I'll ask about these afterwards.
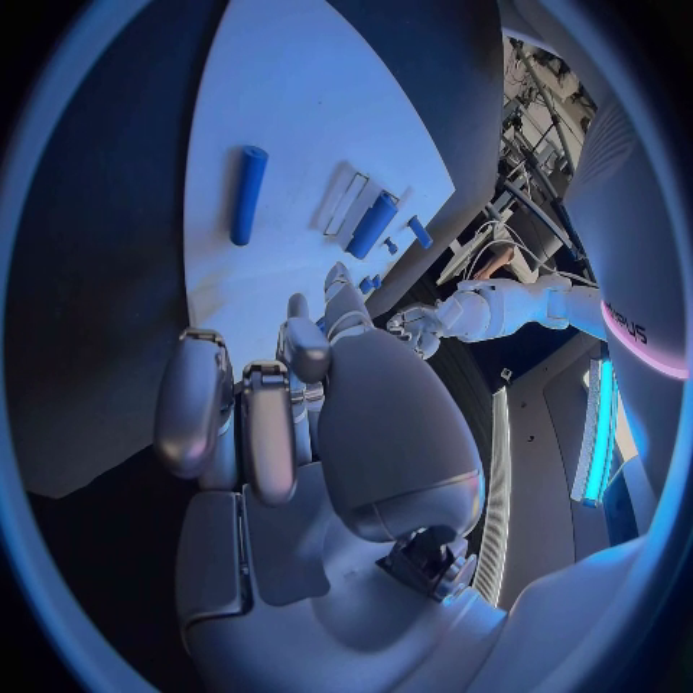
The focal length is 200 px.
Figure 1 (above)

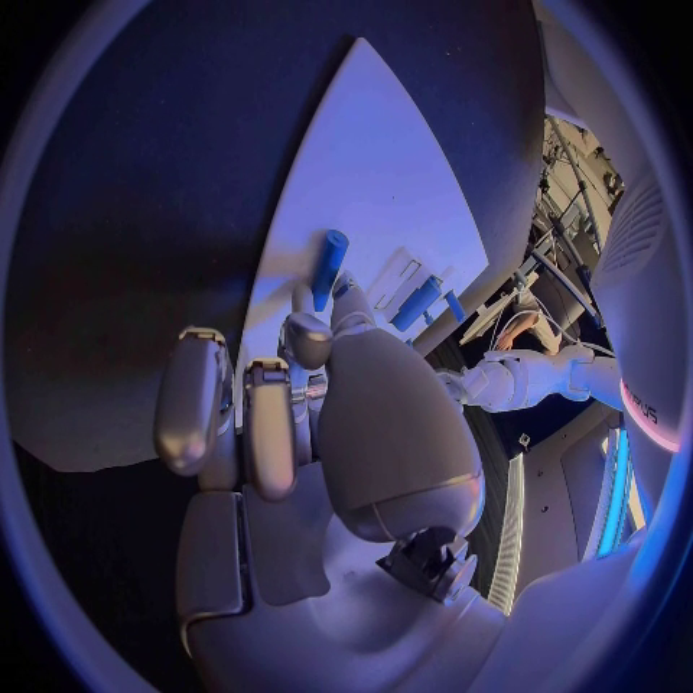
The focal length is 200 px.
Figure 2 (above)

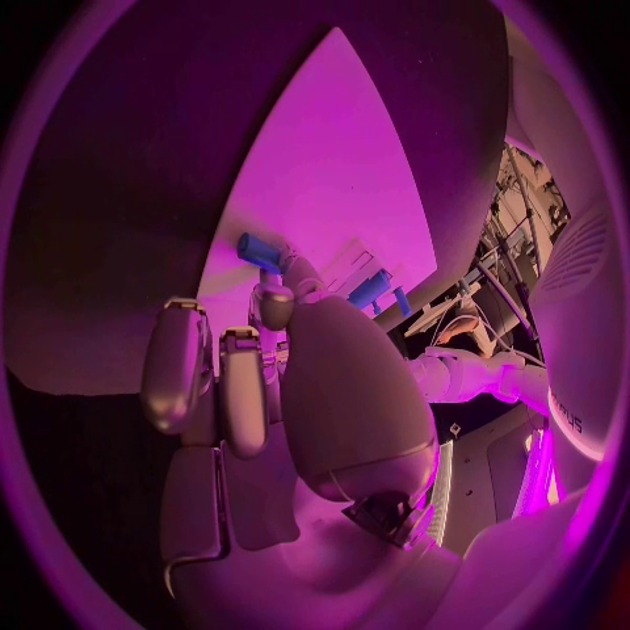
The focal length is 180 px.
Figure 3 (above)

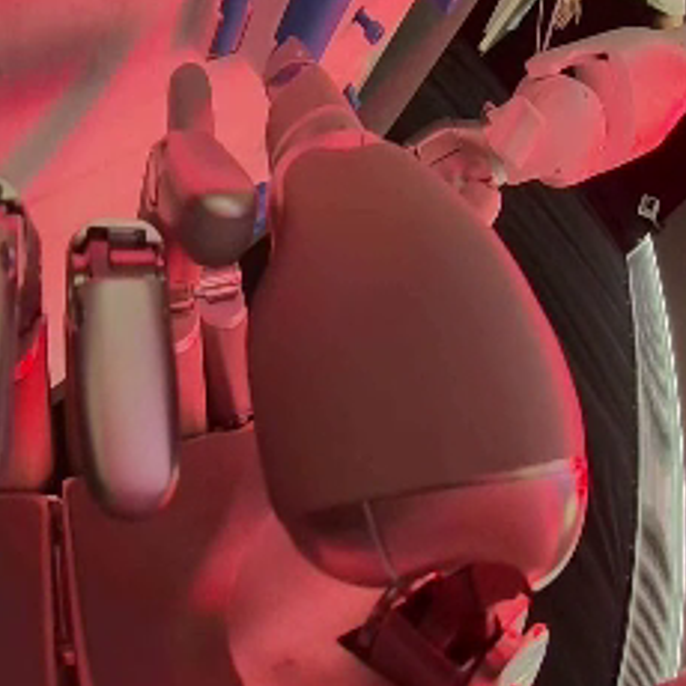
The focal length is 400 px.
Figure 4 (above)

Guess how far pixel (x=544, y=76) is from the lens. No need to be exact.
about 347 mm

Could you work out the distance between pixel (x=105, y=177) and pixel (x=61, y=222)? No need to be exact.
about 27 mm

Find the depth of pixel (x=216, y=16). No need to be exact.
about 118 mm

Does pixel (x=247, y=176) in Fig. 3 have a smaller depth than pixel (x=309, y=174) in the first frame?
yes

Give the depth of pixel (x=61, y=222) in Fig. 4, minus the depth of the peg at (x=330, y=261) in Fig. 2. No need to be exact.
39 mm

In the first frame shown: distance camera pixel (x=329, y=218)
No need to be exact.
about 154 mm

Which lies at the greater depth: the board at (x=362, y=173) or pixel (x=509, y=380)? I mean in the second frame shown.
pixel (x=509, y=380)

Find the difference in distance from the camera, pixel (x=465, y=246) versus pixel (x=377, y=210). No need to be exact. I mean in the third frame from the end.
about 91 mm

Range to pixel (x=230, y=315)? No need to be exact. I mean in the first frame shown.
about 181 mm

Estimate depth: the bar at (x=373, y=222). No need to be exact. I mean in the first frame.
about 169 mm

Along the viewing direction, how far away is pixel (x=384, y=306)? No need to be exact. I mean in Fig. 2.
about 193 mm

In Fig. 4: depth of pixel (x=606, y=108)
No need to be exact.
about 338 mm

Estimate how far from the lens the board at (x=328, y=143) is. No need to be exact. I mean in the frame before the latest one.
about 78 mm

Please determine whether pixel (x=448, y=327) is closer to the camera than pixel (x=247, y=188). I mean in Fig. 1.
no

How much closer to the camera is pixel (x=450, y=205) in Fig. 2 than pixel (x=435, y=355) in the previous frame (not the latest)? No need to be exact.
243 mm

